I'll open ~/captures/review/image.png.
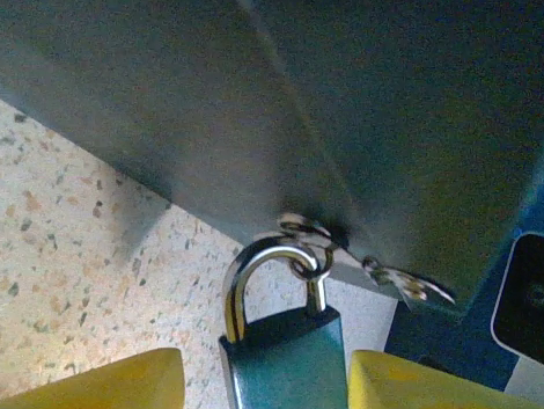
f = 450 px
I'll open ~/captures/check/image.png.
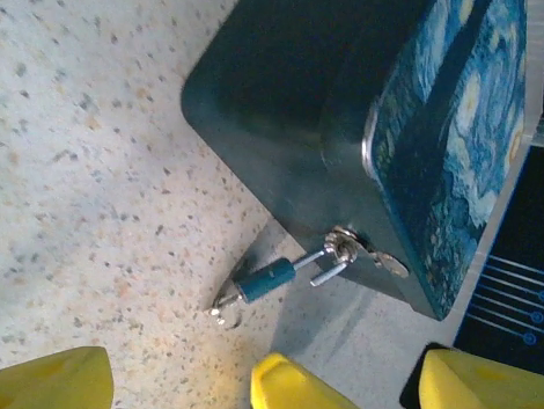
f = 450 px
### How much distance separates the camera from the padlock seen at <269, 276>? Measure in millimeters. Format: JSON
{"result_mm": 194}

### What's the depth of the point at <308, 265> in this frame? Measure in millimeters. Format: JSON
{"result_mm": 263}

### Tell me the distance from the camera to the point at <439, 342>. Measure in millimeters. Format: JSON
{"result_mm": 611}

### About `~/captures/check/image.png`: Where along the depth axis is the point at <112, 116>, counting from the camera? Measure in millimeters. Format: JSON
{"result_mm": 138}

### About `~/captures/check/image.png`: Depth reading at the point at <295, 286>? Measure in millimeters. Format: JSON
{"result_mm": 257}

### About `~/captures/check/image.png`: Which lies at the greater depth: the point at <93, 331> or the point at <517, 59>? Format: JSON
{"result": "point at <517, 59>"}

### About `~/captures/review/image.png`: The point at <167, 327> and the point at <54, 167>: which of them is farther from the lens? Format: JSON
{"result": "point at <167, 327>"}

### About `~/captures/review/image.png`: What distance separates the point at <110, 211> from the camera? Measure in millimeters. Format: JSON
{"result_mm": 98}

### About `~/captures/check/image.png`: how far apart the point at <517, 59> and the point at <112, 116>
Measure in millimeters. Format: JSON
{"result_mm": 181}

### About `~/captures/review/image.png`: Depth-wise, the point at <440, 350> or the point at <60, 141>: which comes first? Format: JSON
{"result": "point at <60, 141>"}

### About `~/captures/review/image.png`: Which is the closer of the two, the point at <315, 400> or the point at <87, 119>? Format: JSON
{"result": "point at <87, 119>"}

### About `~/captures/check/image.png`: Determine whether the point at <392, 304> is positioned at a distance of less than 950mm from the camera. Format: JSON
{"result": true}

